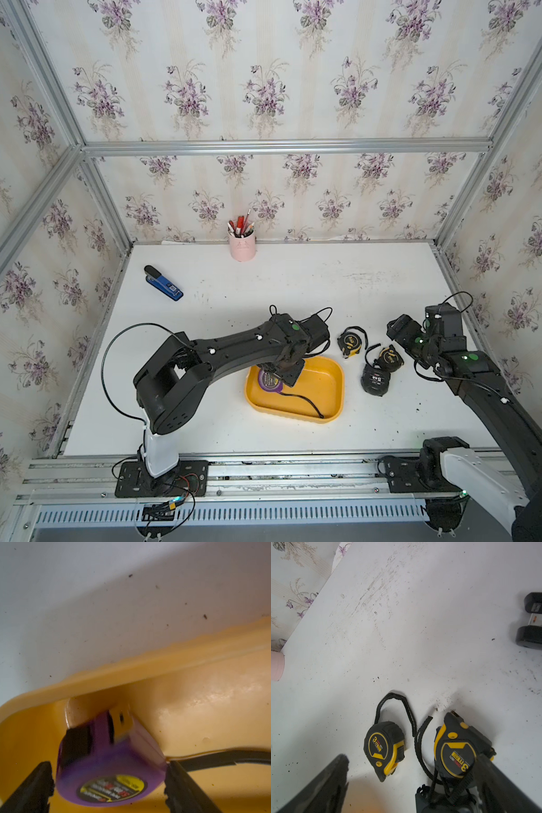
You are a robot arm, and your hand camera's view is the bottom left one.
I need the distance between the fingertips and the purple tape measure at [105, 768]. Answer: 3 mm
